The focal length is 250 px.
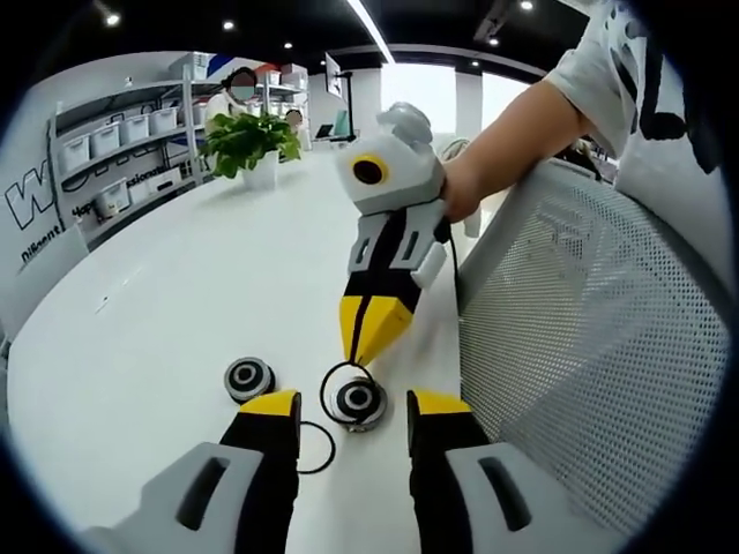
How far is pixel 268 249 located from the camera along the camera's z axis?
37.8 cm

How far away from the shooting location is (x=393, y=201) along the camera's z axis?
19.0 cm

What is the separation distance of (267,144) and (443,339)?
77.5 centimetres

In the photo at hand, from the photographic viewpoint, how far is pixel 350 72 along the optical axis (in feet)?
4.913

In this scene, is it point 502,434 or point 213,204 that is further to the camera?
point 213,204

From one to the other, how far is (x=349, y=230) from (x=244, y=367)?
0.310 metres

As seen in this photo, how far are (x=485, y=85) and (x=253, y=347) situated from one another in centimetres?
587.1

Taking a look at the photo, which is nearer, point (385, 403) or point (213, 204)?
point (385, 403)

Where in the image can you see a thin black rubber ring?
(336,374)

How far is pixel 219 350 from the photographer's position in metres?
0.212

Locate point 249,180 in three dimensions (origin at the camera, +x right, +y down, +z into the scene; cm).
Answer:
(-40.7, -35.1, 73.7)

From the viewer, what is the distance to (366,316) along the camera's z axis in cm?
15.8

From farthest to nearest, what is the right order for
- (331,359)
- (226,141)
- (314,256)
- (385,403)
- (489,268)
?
1. (226,141)
2. (314,256)
3. (489,268)
4. (331,359)
5. (385,403)

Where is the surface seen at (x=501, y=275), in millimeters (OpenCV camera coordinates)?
(159, -7, 255)

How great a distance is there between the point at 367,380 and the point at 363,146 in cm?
17.2

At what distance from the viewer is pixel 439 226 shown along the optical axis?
0.170m

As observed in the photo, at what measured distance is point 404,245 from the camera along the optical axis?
17.3 centimetres

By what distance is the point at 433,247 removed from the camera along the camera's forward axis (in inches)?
6.40
